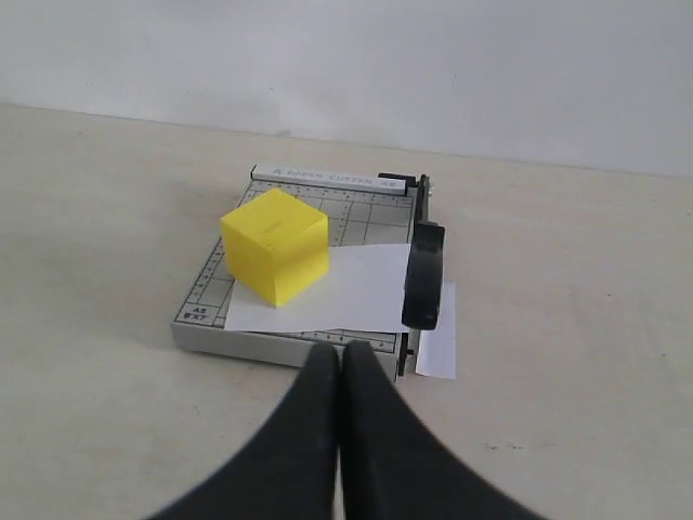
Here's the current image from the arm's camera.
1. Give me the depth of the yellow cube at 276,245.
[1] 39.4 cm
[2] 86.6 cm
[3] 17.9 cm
1
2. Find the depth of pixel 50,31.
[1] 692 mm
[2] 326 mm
1
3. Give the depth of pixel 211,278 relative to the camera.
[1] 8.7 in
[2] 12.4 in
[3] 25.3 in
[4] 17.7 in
4
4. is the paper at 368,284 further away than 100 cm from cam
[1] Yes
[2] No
2
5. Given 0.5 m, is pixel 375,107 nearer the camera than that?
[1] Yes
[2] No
2
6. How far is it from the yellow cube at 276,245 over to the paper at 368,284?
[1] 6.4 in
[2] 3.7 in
2
